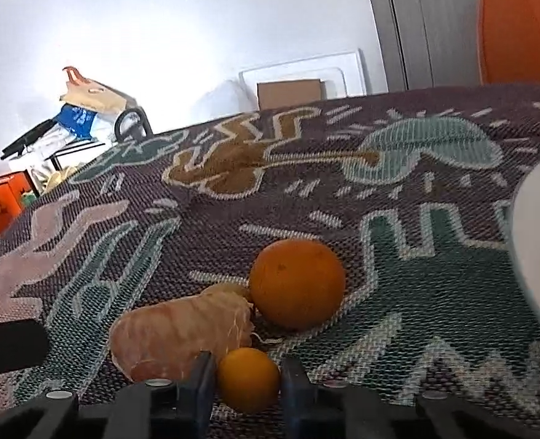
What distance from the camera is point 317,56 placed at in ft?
5.262

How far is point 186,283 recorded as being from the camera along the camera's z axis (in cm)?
25.5

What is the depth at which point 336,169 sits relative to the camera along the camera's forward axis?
32.6 cm

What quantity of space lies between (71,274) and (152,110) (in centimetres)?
171.1

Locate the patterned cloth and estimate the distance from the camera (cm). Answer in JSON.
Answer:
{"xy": [393, 339], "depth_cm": 18.3}

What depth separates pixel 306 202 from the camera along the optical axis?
0.977ft

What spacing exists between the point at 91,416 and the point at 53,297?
0.704 ft

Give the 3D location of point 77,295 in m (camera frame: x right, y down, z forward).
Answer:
(-0.120, 0.046, 0.267)

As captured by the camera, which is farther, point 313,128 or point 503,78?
point 503,78

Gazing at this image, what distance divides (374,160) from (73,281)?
22.5 centimetres

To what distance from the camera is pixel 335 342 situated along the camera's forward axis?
192 millimetres

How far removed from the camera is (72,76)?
5.875ft

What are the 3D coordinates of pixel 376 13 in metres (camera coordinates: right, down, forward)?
(0.372, -0.718, 1.455)

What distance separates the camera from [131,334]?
19.3cm

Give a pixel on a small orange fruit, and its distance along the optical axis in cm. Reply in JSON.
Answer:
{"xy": [248, 379], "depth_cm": 12.2}

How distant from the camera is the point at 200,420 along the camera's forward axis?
0.297 feet

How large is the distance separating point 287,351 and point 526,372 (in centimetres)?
10.2

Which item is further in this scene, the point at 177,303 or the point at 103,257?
the point at 103,257

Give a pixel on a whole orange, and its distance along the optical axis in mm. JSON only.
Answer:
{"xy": [297, 284], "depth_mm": 191}

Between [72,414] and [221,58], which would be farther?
[221,58]

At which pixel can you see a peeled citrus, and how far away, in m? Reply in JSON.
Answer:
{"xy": [178, 342], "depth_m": 0.187}
